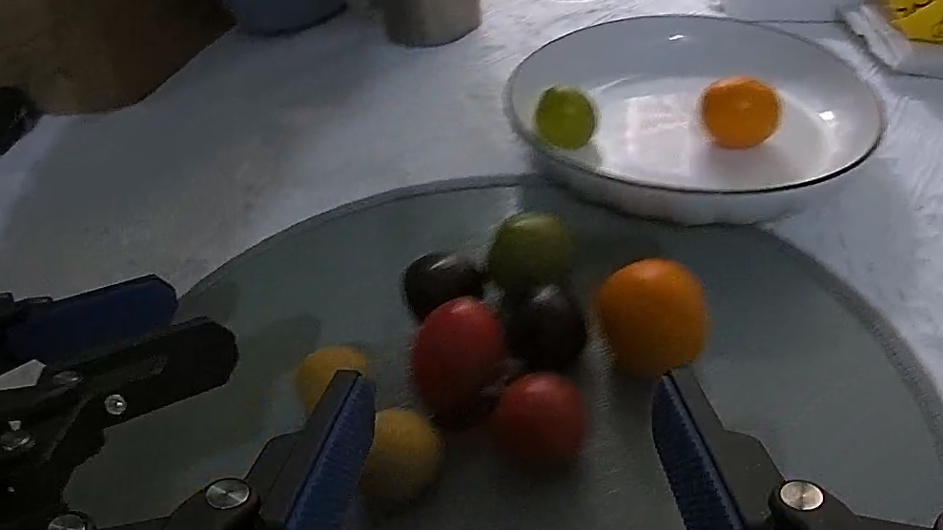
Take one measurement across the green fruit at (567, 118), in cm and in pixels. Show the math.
True size ≈ 2.7 cm
Endpoints: (534, 118), (596, 118)
Size in pixels = 596 - 534 = 62 px
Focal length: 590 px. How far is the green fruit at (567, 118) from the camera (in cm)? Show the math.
Distance from the camera = focal length * true size / size in pixels = 590 * 2.7 / 62 = 25.7 cm
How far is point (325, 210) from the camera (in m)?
0.269
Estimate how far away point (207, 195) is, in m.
0.291
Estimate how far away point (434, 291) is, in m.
0.190
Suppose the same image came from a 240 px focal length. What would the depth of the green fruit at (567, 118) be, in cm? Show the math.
Distance from the camera = focal length * true size / size in pixels = 240 * 2.7 / 62 = 10.5 cm
